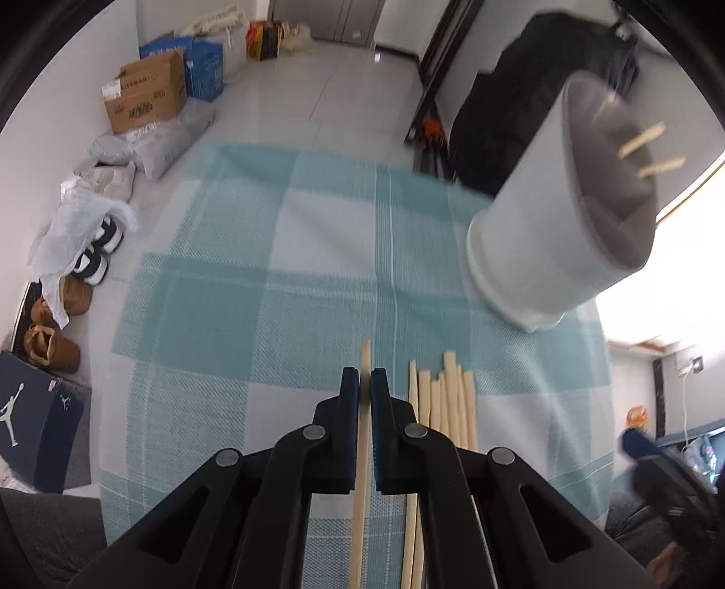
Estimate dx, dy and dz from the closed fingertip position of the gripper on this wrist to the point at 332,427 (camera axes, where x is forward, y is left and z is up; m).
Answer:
(-0.048, 0.009, -0.002)

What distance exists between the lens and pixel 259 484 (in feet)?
0.208

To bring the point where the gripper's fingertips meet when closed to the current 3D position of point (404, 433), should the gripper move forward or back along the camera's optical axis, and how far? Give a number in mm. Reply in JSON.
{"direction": "back", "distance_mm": 53}

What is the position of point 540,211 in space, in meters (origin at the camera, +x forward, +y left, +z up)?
(0.128, -0.102, 0.056)

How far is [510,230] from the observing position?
0.158 meters

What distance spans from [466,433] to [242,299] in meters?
0.164

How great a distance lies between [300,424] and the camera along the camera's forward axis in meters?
0.142

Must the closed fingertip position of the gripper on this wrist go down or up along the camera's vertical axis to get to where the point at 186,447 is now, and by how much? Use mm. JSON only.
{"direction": "down", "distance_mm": 42}

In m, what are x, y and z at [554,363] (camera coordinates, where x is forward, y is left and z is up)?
(0.199, -0.168, -0.047)

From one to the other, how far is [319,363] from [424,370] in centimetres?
6.6

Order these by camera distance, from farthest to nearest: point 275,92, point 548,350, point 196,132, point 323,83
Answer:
1. point 323,83
2. point 275,92
3. point 196,132
4. point 548,350

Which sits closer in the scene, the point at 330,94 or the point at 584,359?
the point at 584,359

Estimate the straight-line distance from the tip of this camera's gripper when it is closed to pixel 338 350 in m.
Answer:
0.036

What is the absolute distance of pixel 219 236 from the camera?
170mm

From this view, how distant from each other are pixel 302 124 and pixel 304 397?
3.477ft

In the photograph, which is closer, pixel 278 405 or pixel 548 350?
pixel 278 405

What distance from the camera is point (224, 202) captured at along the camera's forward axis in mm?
181

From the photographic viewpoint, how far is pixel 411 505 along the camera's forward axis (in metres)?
0.133

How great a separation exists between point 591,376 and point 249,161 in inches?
14.96

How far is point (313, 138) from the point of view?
849 mm

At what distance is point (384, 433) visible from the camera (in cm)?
7.9

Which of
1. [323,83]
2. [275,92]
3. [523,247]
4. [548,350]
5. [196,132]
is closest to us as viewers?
[523,247]

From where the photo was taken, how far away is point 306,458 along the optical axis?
0.221 ft

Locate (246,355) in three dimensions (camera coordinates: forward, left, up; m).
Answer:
(0.148, 0.065, -0.026)

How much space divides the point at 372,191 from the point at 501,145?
305mm

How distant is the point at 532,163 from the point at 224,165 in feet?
0.758
